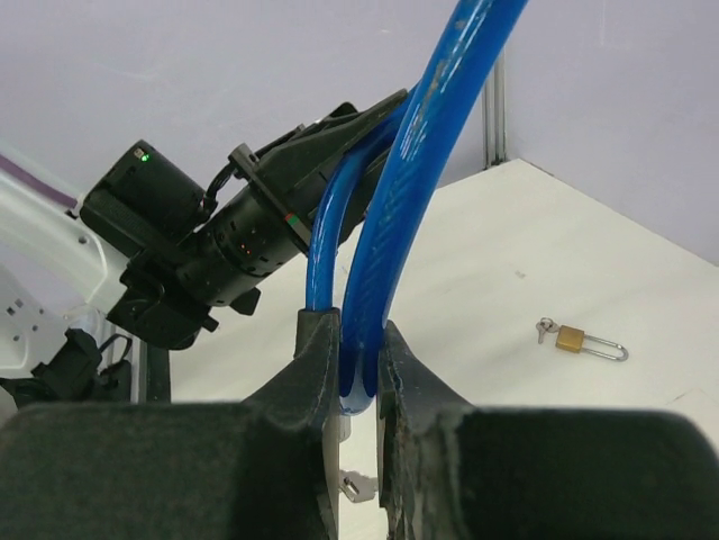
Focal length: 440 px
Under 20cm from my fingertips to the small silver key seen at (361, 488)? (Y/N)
N
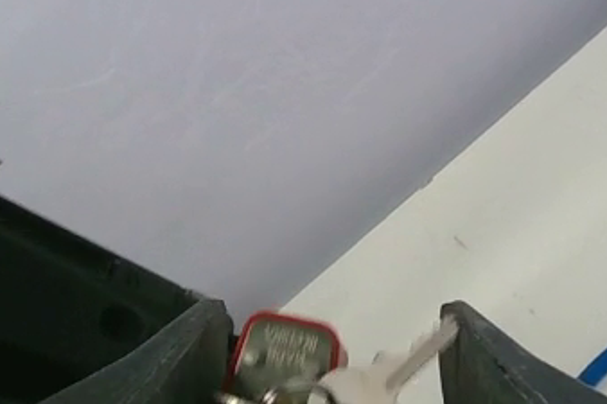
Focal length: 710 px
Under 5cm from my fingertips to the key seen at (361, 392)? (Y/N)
Y
